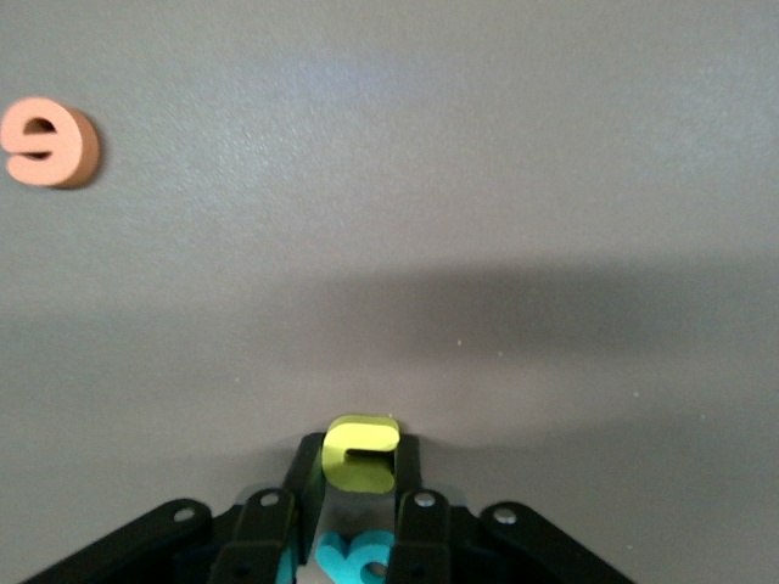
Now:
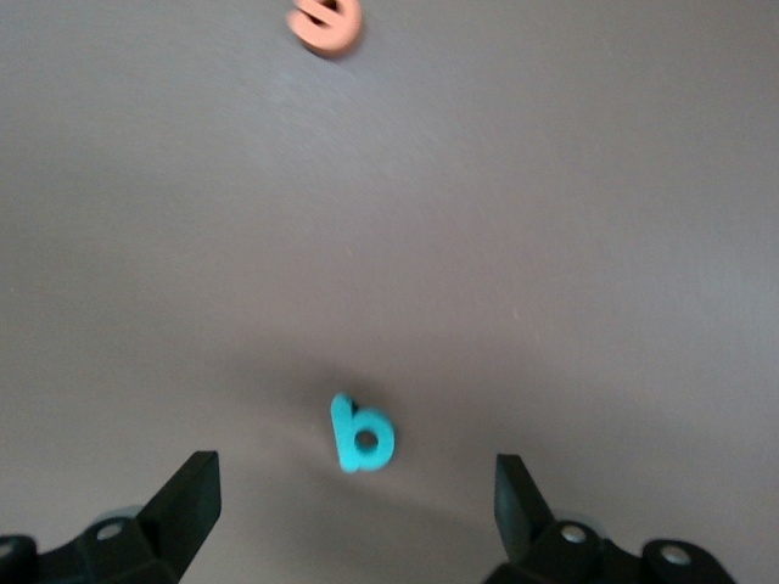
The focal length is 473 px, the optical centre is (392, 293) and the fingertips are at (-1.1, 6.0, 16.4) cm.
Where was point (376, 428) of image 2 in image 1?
[379, 557]
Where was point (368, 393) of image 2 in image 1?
[351, 519]
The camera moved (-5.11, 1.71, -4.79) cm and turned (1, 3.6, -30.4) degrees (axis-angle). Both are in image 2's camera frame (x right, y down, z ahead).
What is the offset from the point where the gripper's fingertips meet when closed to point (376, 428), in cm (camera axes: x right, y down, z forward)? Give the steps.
Same point in image 1: (379, 557)
Lens distortion: small
With the camera's turn undone = (379, 557) rotated by (-1, -3.6, 30.4) degrees = (213, 519)
Disparity in x = 213 - 376 = -163 px
Pixels from centre = 213 - 392 = -179 px
Depth = (focal length · move right - pixels from centre · move ahead) / disparity = (473 · (-5.11) - (-179) · (-4.79)) / (-163) = (-2417.03 - 857.41) / (-163) = -3274.44 / (-163) = 20.1 cm
Right of the camera = (x - centre x) · depth / focal length = (376 - 392) · 20.1 / 473 = -0.7 cm
Down from the camera = (y - centre y) · depth / focal length = (428 - 293) · 20.1 / 473 = 5.7 cm
Offset = (right, down, depth) - fingertips = (-0.7, 5.7, 20.1) - (-1.1, 6.0, 16.4) = (0.4, -0.3, 3.7) cm
If I closed now, would that point be between the fingertips? no
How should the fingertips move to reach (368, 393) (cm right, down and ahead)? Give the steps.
Same point in image 1: (351, 519)
Lens distortion: small
With the camera's turn undone = (351, 519) rotated by (-1, -3.6, 30.4) degrees = (208, 471)
Disparity in x = 208 - 368 = -160 px
Pixels from centre = 208 - 392 = -184 px
Depth = (focal length · move right - pixels from centre · move ahead) / disparity = (473 · (-5.11) - (-184) · (-4.79)) / (-160) = (-2417.03 - 881.36) / (-160) = -3298.39 / (-160) = 20.6 cm
Right of the camera = (x - centre x) · depth / focal length = (368 - 392) · 20.6 / 473 = -1.0 cm
Down from the camera = (y - centre y) · depth / focal length = (393 - 293) · 20.6 / 473 = 4.4 cm
Offset = (right, down, depth) - fingertips = (-1.0, 4.4, 20.6) - (-1.1, 6.0, 16.4) = (0.1, -1.6, 4.2) cm
If I closed now, would that point be between the fingertips? no
